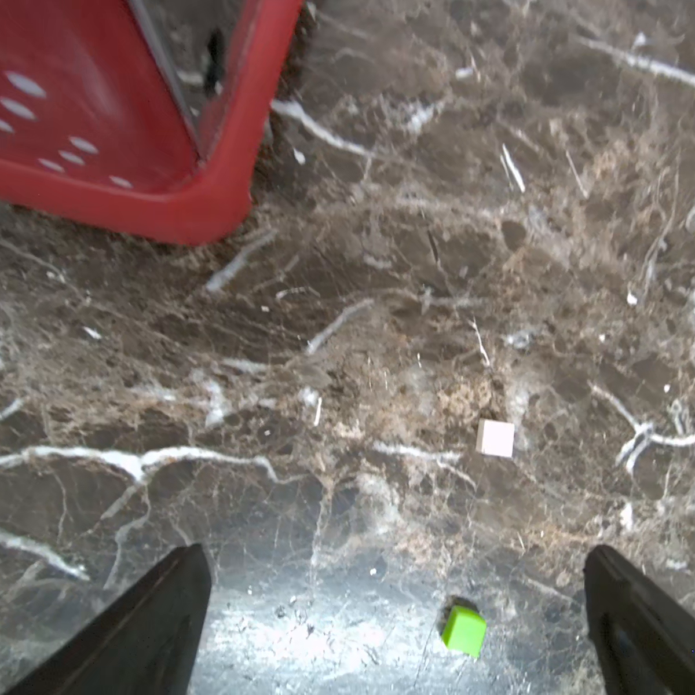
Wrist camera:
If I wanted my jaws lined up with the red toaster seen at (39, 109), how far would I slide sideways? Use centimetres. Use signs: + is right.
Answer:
-8.7
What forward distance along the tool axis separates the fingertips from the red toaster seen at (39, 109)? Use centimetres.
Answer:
4.8
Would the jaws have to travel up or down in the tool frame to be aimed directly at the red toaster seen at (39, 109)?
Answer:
up
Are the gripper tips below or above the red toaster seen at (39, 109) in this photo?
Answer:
below
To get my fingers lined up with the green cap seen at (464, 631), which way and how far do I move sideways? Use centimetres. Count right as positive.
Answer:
3.7
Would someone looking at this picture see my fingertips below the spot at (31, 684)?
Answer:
no
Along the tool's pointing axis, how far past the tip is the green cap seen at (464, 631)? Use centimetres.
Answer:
5.3
